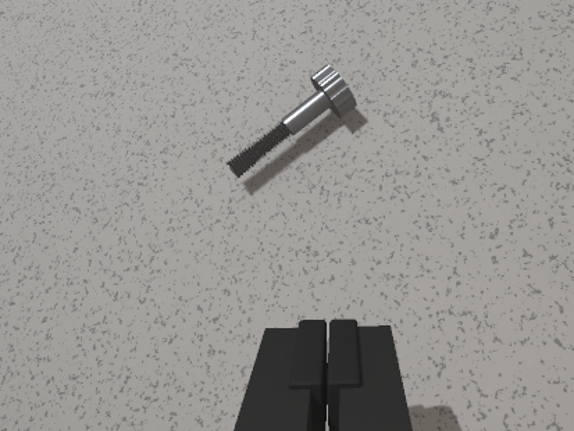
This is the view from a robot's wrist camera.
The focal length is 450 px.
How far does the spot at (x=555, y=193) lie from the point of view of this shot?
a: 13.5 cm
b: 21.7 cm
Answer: a
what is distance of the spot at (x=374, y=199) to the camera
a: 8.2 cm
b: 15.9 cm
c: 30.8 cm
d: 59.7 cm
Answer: b
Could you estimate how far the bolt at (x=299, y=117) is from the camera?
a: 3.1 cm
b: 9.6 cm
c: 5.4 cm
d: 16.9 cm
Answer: d
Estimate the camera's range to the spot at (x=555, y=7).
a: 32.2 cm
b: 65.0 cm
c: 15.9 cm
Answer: c
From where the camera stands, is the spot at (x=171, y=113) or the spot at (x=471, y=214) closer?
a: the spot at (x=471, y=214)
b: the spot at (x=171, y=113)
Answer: a
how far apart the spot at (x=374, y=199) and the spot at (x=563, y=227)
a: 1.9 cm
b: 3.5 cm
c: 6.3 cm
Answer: c
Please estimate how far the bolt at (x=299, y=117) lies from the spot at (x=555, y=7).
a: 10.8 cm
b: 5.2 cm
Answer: a
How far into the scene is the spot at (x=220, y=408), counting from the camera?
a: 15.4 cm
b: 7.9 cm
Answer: a
